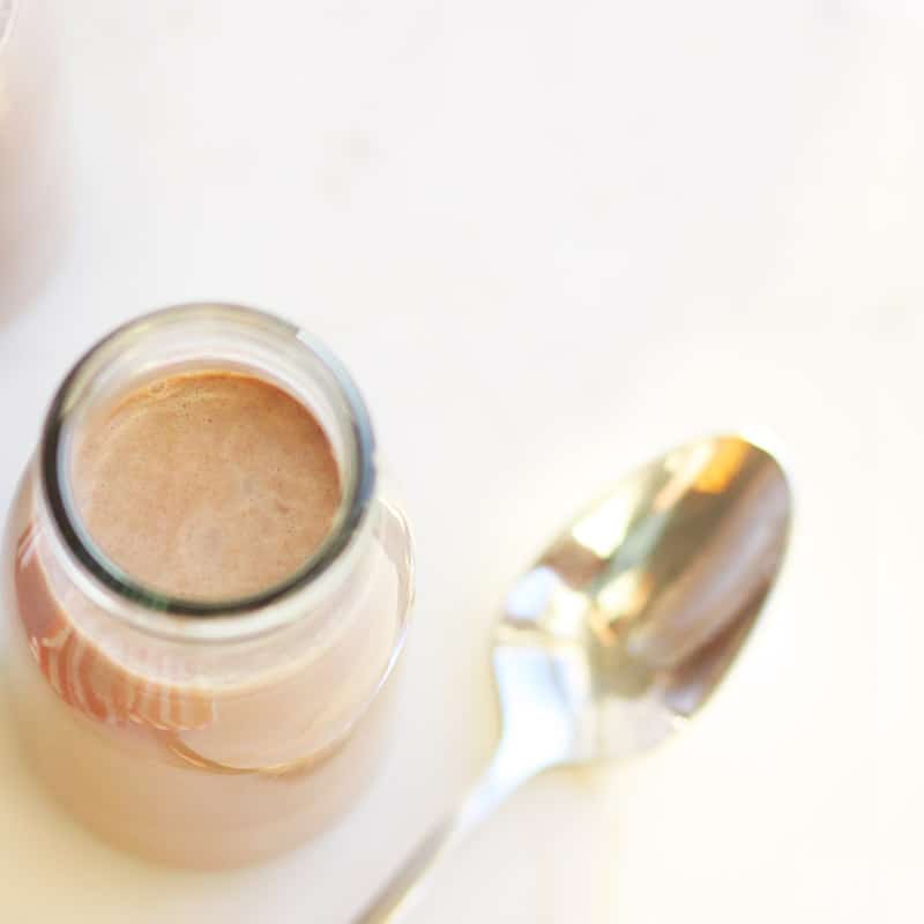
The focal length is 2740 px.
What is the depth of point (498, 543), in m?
0.478
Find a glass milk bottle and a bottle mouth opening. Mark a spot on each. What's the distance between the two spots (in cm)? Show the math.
Glass milk bottle: at (199, 662), depth: about 39.3 cm
Bottle mouth opening: at (209, 351), depth: about 41.7 cm
Difference across the image: about 4.6 cm
Depth difference = 41.7 - 39.3 = 2.4 cm
Distance = sqrt(difference across the image^2 + depth difference^2) = sqrt(4.6^2 + 2.4^2) = 5.2 cm
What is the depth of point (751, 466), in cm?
47.0
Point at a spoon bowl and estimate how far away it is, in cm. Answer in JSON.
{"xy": [647, 597], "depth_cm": 47.4}
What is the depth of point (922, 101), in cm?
50.0
